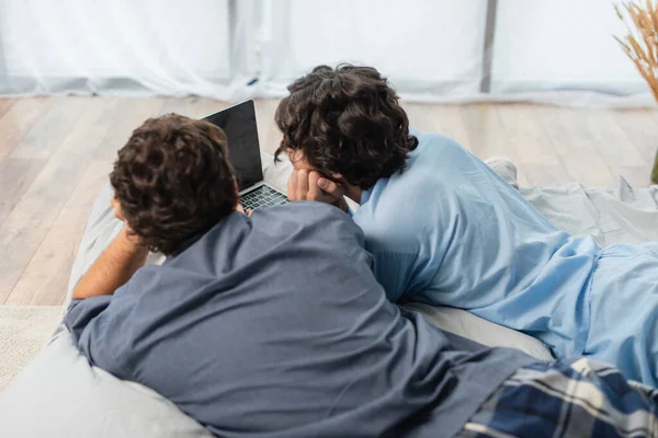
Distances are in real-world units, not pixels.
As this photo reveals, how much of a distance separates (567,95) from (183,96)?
1.77 metres

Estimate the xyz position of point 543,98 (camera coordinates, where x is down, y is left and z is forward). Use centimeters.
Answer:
(-56, -99, 386)

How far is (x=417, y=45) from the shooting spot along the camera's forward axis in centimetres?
383

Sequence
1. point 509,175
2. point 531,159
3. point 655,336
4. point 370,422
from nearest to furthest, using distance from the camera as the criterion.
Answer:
point 370,422 < point 655,336 < point 509,175 < point 531,159

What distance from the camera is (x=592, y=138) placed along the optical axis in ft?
11.5

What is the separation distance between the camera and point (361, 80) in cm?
171

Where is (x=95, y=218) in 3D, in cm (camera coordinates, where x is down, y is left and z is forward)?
(0, 59, 213)

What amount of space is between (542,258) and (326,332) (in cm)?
66

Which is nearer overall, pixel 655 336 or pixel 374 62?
pixel 655 336

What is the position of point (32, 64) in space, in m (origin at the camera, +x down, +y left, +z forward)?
(-0.71, 1.36, 3.84)

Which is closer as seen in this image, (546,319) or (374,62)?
(546,319)

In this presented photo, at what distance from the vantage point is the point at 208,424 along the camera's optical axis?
1.35 meters

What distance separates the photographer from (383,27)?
3.80m

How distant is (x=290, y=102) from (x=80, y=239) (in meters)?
1.28

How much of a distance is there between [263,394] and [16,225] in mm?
1833

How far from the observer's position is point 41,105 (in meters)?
3.74

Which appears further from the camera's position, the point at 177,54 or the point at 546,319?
the point at 177,54

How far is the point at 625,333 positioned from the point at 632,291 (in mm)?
102

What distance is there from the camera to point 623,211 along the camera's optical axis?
239cm

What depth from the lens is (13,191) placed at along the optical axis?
302cm

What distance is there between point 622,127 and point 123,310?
2.80 m

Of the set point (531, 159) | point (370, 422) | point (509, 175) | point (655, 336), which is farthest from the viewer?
point (531, 159)

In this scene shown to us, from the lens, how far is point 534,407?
125 cm
